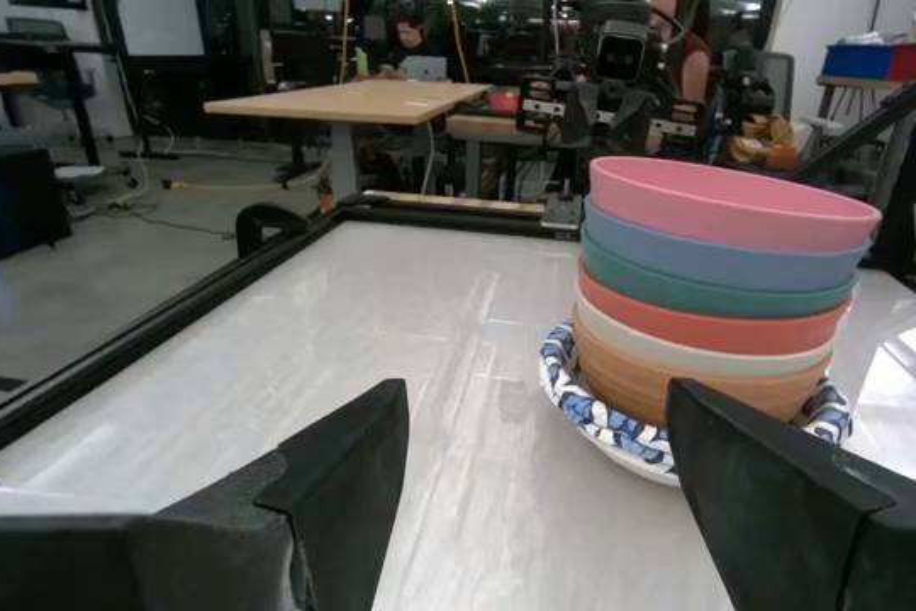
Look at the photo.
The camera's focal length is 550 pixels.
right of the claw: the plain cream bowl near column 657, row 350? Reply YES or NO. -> YES
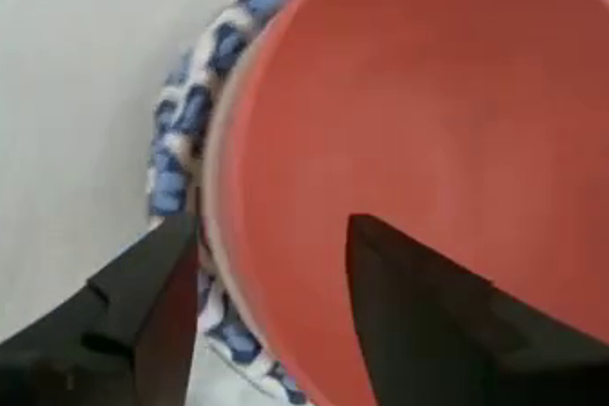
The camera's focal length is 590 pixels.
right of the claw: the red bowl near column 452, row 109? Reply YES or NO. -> YES
